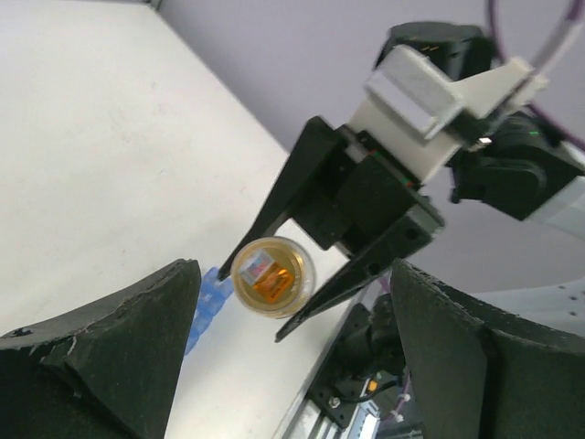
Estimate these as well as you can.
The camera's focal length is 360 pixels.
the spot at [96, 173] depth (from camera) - 45.2 cm.
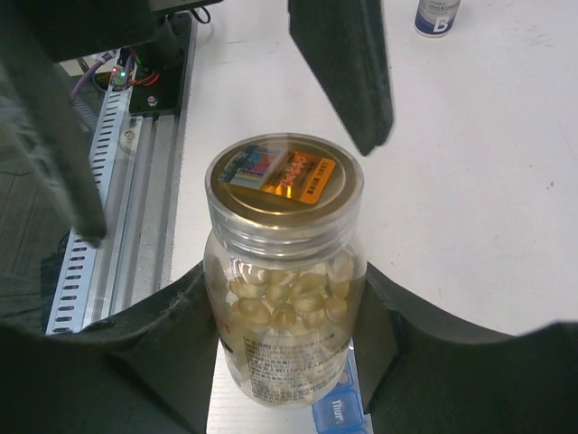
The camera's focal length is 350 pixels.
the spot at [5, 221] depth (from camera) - 132.0 cm.
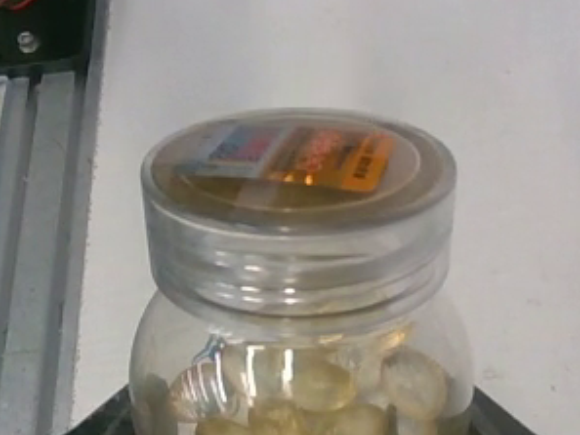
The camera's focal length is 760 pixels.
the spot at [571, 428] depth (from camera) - 32.5 cm.
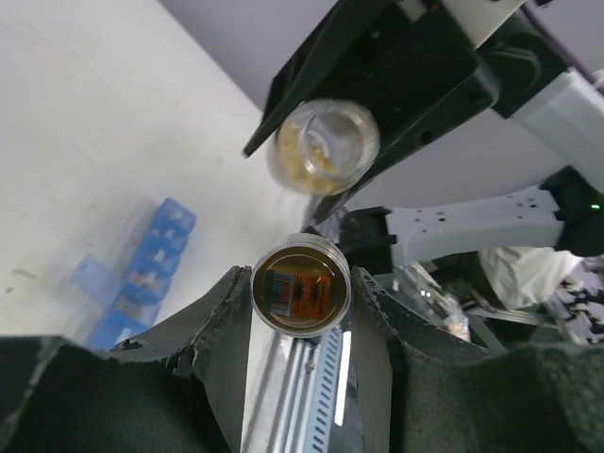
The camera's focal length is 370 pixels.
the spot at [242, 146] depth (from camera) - 57.9 cm.
